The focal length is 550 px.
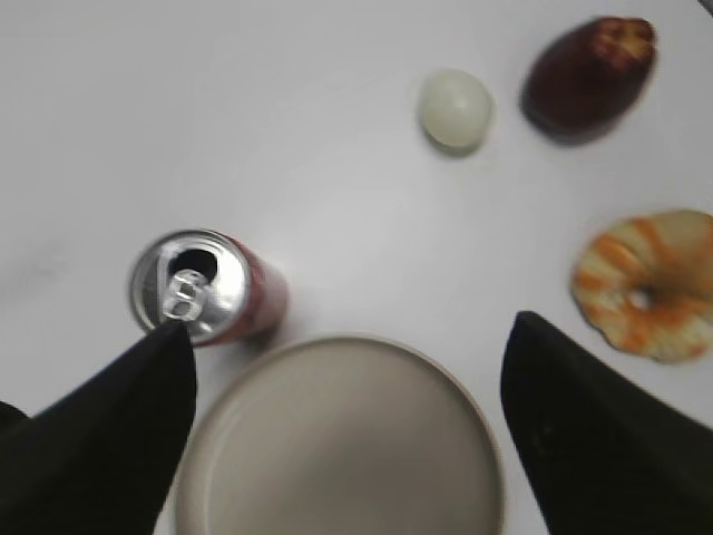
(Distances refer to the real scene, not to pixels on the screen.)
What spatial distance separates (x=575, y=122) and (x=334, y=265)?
7.28 inches

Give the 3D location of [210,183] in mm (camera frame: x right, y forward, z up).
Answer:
(-108, 397, 46)

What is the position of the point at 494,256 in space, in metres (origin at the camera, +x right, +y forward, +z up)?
(0.094, 0.379, -0.007)

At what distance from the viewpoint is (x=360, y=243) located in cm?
38.5

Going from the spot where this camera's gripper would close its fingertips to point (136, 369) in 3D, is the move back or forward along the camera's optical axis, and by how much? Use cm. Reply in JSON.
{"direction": "back", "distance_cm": 2.8}

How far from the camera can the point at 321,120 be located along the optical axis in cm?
40.0

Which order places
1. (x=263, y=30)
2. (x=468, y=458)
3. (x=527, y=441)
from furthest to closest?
(x=263, y=30) > (x=468, y=458) > (x=527, y=441)

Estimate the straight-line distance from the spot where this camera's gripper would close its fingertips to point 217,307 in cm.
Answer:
12.5

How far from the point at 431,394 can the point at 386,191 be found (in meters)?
0.142

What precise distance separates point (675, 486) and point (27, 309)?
0.426 metres

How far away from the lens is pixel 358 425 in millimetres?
360

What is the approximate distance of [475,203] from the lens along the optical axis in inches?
15.15

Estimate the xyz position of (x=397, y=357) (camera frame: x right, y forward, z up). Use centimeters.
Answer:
(2.5, 35.7, -7.2)

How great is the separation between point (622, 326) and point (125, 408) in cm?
34.0

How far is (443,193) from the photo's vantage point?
0.387 m

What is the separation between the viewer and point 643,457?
2.82 inches

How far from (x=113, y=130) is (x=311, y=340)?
0.720 ft

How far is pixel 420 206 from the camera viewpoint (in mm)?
387

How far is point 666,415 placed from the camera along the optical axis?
0.081 meters

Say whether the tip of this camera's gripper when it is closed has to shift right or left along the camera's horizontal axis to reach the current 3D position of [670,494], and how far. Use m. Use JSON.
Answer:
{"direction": "right", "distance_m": 0.038}

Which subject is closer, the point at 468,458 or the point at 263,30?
the point at 468,458

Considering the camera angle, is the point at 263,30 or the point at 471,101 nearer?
the point at 471,101

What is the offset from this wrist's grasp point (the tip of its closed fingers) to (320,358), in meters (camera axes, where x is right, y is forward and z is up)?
(-0.024, 0.237, -0.047)

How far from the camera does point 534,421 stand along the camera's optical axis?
107mm

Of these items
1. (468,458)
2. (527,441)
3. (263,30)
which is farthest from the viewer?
(263,30)

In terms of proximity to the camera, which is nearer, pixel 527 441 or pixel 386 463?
pixel 527 441

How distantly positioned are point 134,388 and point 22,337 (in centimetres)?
36.3
